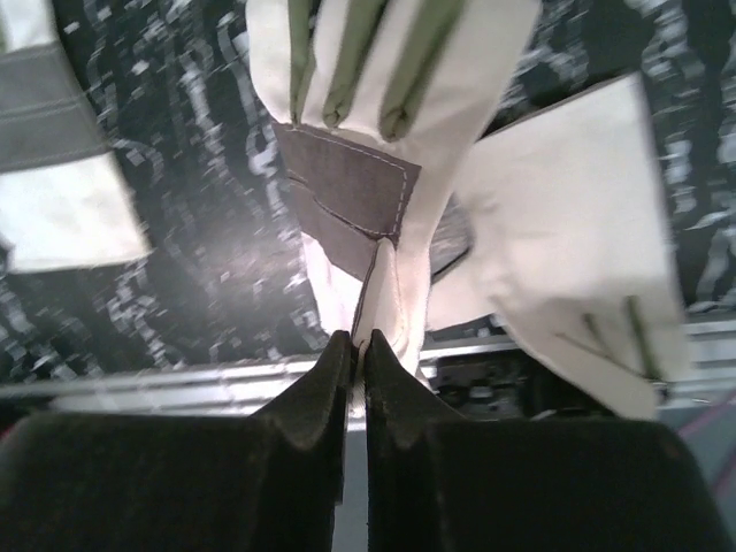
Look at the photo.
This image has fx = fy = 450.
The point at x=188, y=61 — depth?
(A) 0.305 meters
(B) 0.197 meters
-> (A) 0.305 meters
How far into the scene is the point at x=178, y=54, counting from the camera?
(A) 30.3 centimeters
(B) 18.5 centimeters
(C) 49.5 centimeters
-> (A) 30.3 centimeters
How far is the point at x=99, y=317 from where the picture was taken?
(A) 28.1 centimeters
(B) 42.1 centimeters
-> (B) 42.1 centimeters
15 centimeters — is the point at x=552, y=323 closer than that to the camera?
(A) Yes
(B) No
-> (B) No
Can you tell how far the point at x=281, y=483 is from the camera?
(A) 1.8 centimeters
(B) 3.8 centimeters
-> (B) 3.8 centimeters
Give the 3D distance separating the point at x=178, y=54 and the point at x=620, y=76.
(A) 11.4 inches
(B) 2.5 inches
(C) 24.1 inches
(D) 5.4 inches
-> (A) 11.4 inches
